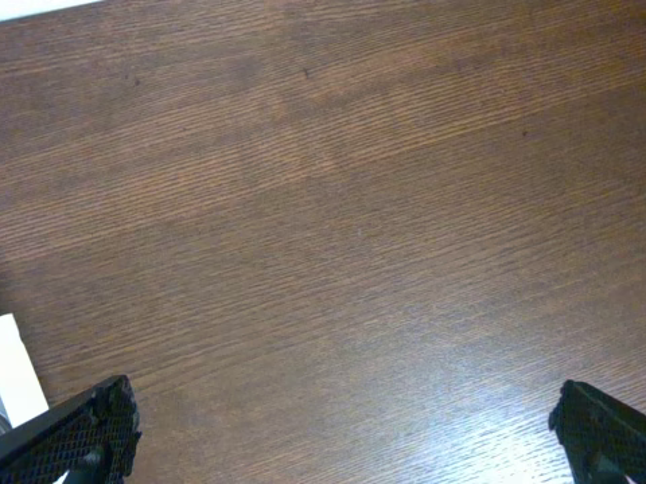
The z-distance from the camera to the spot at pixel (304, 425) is 290 mm.
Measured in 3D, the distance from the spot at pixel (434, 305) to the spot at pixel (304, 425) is 119 mm.
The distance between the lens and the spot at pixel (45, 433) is 70 mm.
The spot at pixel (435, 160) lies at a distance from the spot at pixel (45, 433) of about 284 mm.
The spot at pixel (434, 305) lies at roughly 303 mm from the camera.
